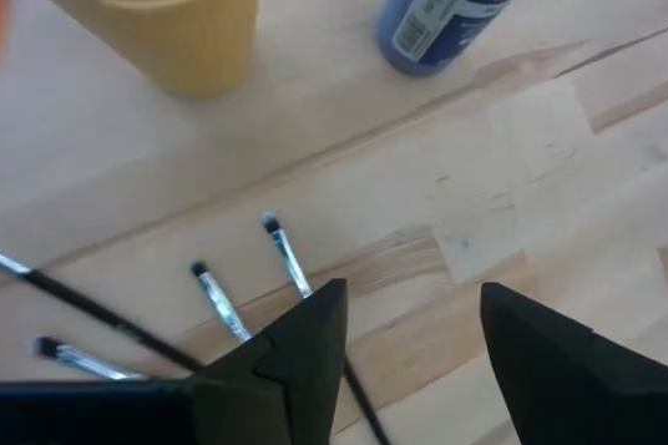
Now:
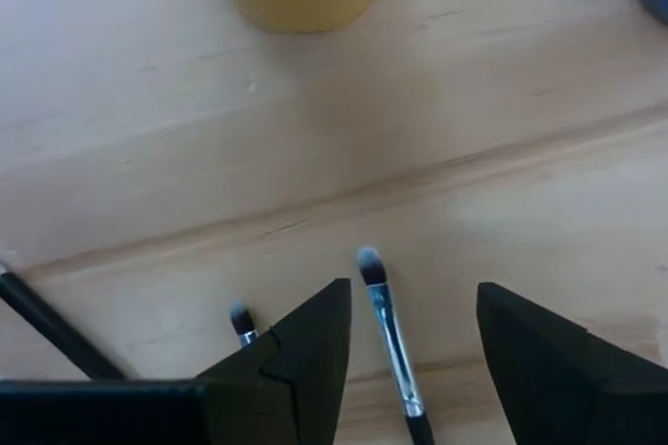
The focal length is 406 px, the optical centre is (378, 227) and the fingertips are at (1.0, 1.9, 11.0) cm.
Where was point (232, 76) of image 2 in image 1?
[164, 125]
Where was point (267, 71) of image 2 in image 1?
[187, 120]
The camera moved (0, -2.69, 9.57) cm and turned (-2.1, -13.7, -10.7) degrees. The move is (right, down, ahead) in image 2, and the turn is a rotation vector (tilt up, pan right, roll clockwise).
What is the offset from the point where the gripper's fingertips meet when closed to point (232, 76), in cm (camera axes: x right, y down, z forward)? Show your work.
Match in image 1: (164, 125)
Lens distortion: small
With the camera's turn undone = (164, 125) rotated by (2.1, 13.7, 10.7) degrees = (296, 92)
Parallax in x = 296 - 232 = 64 px
Pixels from centre = 296 - 378 = -82 px
Depth = (focal length * move right - pixels from centre * move ahead) / parallax = (406 * 0 - (-82) * 9.57) / 64 = (0 - (-784.74)) / 64 = 784.74 / 64 = 12.3 cm
Right of the camera = (x - centre x) * depth / focal length = (232 - 378) * 12.3 / 406 = -4.4 cm
Down from the camera = (y - centre y) * depth / focal length = (76 - 227) * 12.3 / 406 = -4.6 cm
Offset = (right, down, depth) - fingertips = (-4.4, -4.6, 12.3) - (1.0, 1.9, 11.0) = (-5.4, -6.5, 1.3) cm
If I closed now, would that point be between the fingertips? no
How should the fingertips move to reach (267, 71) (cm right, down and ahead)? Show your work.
Match in image 1: (187, 120)
Lens distortion: small
With the camera's turn undone = (187, 120) rotated by (2.1, 13.7, 10.7) degrees = (316, 89)
Parallax in x = 316 - 267 = 49 px
Pixels from centre = 316 - 378 = -62 px
Depth = (focal length * move right - pixels from centre * move ahead) / parallax = (406 * 0 - (-62) * 9.57) / 49 = (0 - (-593.34)) / 49 = 593.34 / 49 = 12.1 cm
Right of the camera = (x - centre x) * depth / focal length = (267 - 378) * 12.1 / 406 = -3.3 cm
Down from the camera = (y - centre y) * depth / focal length = (71 - 227) * 12.1 / 406 = -4.6 cm
Offset = (right, down, depth) - fingertips = (-3.3, -4.6, 12.1) - (1.0, 1.9, 11.0) = (-4.3, -6.5, 1.1) cm
If I closed now, would that point be between the fingertips? no
